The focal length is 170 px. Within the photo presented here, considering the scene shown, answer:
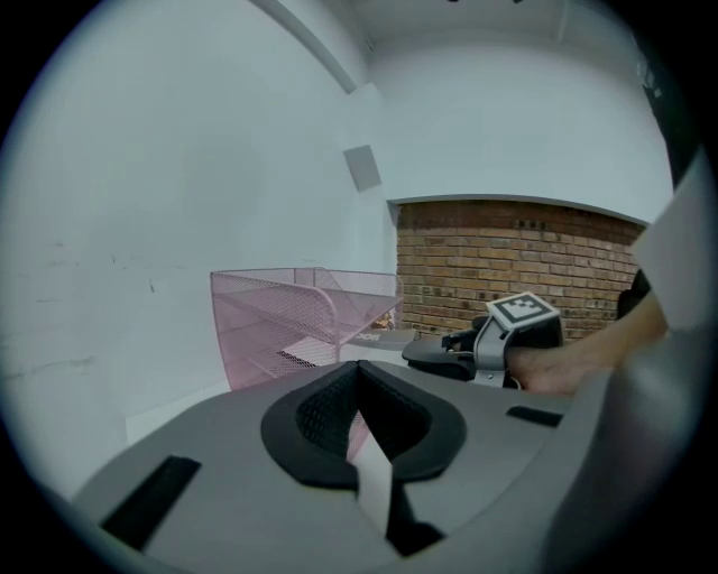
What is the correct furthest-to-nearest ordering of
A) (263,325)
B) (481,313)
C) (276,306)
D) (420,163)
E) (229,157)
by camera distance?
(481,313) > (420,163) > (229,157) > (263,325) > (276,306)

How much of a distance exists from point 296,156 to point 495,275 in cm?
105.6

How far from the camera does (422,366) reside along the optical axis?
18.8 cm

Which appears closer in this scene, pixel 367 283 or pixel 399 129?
pixel 367 283

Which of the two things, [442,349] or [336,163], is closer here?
[442,349]

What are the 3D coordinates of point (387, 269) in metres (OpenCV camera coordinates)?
(0.165, -0.080, 0.909)

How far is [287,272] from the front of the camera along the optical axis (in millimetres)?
448

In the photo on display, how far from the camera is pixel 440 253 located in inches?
34.65

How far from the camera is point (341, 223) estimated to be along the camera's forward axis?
76.0 cm

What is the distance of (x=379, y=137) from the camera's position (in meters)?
0.77

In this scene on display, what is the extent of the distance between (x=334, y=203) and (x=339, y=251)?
0.22 metres

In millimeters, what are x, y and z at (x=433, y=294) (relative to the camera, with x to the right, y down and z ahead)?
(435, 57, 915)

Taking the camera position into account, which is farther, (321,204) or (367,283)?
(321,204)

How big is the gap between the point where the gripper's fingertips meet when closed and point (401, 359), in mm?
136

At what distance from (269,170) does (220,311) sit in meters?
0.41

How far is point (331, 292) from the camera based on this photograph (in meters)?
0.40

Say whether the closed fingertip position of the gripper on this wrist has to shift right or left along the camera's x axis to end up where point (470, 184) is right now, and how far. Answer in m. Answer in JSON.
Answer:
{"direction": "right", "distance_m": 0.529}

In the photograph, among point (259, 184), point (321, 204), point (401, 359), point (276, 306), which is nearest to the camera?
point (276, 306)

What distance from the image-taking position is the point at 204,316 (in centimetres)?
29.8

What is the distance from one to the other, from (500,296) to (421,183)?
2.386 feet

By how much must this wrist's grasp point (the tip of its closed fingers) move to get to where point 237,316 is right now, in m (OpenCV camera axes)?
(-0.190, -0.004, 0.113)

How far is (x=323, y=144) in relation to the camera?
0.59 m

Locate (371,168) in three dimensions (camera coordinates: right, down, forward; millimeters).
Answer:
(73, -574, 741)

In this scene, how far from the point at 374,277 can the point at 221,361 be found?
0.42 m

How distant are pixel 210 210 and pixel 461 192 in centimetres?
95.0

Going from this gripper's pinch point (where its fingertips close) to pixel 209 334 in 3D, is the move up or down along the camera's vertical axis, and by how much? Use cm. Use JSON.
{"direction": "down", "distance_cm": 6.1}

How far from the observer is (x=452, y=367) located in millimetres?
164
